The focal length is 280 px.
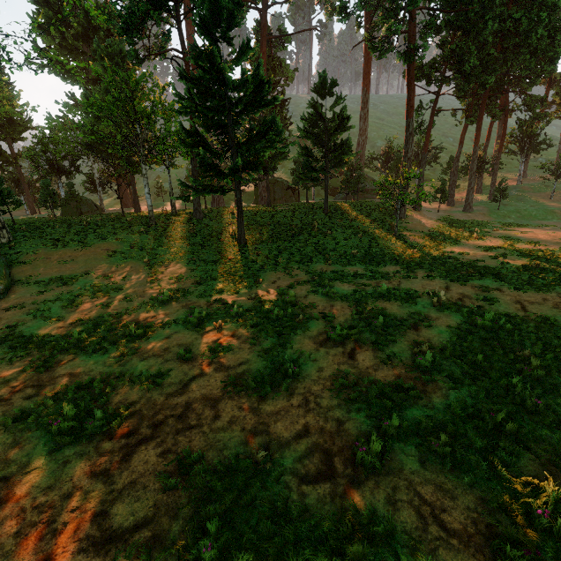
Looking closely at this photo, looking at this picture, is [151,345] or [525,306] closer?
[151,345]

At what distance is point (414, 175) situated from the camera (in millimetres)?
20791

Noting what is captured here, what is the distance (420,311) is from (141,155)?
63.6 ft

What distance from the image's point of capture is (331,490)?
4794mm

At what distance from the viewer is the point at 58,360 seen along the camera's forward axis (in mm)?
8808

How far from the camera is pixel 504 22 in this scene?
29.0m

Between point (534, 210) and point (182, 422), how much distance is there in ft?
147

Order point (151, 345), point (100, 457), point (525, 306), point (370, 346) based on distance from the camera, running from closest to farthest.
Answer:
point (100, 457) → point (370, 346) → point (151, 345) → point (525, 306)

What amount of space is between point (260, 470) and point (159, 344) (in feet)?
19.5

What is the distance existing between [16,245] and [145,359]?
15.5 metres

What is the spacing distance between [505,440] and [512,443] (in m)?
0.14

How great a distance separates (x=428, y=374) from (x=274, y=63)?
46.3m

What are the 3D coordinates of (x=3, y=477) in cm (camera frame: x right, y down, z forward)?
(-502, 356, 511)

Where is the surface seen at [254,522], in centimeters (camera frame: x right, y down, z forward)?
(-41, 379, 443)

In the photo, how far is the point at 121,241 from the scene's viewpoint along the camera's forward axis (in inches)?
739

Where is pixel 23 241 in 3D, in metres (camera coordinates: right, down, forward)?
(-16.31, -2.50, 17.91)

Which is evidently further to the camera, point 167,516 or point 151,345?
point 151,345

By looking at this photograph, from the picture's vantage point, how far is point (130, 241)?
18.9 m

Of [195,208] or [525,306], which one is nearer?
[525,306]

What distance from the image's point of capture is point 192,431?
6107 millimetres

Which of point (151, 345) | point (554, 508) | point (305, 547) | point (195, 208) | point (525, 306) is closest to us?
point (305, 547)

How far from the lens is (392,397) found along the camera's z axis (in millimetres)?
6613

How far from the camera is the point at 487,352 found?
8.34 meters
